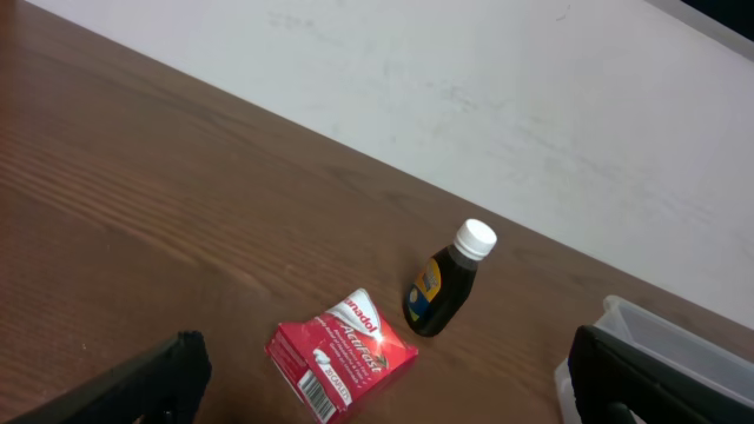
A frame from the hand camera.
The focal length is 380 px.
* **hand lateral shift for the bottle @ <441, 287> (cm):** right 5.2
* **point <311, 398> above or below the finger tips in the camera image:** below
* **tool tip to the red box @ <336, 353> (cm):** 16.8
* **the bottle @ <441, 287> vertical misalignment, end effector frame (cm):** down 12.6
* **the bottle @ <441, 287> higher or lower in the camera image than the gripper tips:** higher
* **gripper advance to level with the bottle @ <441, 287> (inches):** 7.5
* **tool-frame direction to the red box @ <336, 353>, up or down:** down
